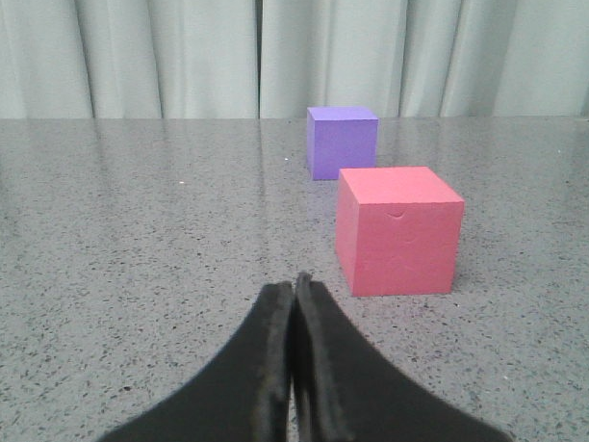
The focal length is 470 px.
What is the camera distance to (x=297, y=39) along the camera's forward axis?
2.189 feet

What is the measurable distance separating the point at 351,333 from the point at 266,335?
1.6 cm

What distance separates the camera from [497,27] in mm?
688

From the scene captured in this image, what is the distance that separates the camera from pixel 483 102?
0.74 metres

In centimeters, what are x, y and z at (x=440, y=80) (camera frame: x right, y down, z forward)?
(22.1, -21.3, 71.4)

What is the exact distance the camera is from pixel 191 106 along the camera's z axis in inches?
27.53

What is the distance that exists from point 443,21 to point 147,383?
637 mm

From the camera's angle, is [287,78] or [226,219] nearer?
[226,219]

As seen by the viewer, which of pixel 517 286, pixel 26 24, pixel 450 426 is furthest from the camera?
pixel 26 24

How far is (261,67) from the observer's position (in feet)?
2.23

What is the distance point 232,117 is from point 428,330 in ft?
1.74

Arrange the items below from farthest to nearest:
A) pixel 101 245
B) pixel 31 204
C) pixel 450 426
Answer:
pixel 31 204
pixel 101 245
pixel 450 426

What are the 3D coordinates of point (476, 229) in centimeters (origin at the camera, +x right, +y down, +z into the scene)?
(14.0, 0.7, 36.6)

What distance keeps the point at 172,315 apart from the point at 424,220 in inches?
5.89

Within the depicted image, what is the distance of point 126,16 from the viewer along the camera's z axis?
2.074 feet

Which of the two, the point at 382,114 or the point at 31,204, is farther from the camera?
the point at 382,114

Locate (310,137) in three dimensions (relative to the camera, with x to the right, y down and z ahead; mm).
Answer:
(16, -85, 474)

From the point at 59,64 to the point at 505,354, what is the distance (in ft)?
2.17

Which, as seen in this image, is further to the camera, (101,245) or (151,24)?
(151,24)

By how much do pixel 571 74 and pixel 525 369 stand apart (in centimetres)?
65.2

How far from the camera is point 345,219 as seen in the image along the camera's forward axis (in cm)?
29.3

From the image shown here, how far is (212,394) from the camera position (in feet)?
0.23

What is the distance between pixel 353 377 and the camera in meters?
0.08
